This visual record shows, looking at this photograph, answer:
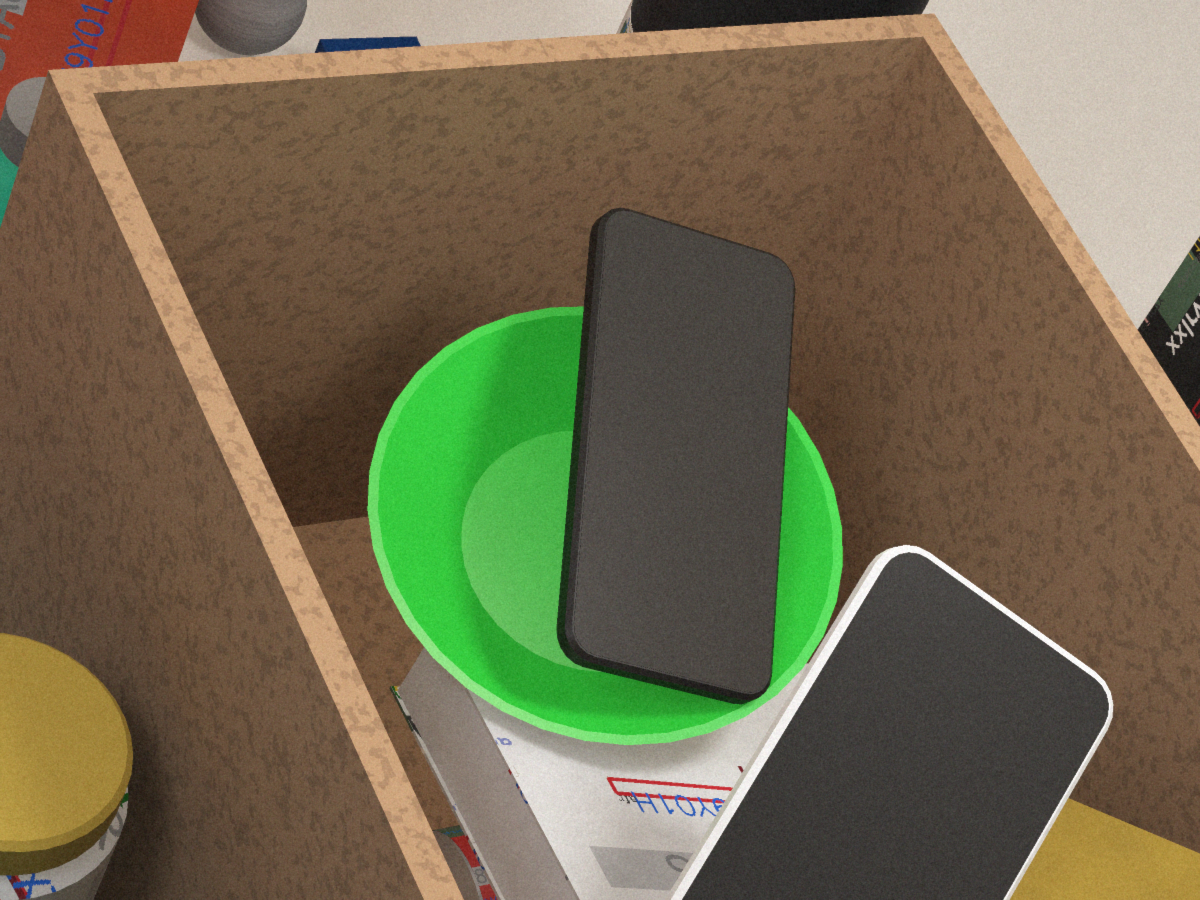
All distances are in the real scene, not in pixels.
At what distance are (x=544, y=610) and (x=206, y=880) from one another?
0.150m

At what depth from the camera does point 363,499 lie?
116.7 centimetres

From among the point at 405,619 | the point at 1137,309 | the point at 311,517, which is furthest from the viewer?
the point at 1137,309

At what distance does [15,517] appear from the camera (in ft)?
3.308

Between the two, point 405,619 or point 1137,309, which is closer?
point 405,619

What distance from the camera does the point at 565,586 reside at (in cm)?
97.6

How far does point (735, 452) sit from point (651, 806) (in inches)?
4.20

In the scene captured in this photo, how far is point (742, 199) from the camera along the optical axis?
111.9cm

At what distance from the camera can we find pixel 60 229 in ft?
3.128

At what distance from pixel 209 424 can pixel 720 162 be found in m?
0.268

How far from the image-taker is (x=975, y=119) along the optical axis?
1.071 meters

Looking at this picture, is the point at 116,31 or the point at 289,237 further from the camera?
the point at 116,31

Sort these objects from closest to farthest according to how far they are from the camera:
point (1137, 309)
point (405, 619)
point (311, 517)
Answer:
point (405, 619)
point (311, 517)
point (1137, 309)

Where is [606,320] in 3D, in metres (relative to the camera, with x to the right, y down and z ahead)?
(0.002, -0.038, 1.005)

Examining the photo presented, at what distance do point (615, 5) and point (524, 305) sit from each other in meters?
0.320

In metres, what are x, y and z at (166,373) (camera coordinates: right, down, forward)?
(-0.113, -0.020, 0.903)

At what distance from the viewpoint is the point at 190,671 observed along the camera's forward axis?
35.89 inches

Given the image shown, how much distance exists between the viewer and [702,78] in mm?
1058

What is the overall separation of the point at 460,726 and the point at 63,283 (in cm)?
17.0

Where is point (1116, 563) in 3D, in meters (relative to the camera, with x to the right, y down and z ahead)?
(0.154, 0.034, 1.037)

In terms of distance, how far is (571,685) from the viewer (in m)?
1.007

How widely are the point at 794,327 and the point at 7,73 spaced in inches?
11.37

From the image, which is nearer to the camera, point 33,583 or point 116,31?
point 33,583
